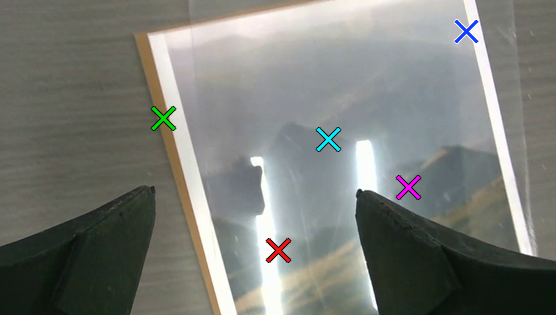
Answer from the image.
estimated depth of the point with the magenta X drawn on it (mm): 315
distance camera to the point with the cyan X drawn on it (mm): 299
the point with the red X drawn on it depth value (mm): 291
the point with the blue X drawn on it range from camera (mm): 325
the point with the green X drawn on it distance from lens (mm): 269
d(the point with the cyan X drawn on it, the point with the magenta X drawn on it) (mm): 87
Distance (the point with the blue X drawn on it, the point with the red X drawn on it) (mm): 267
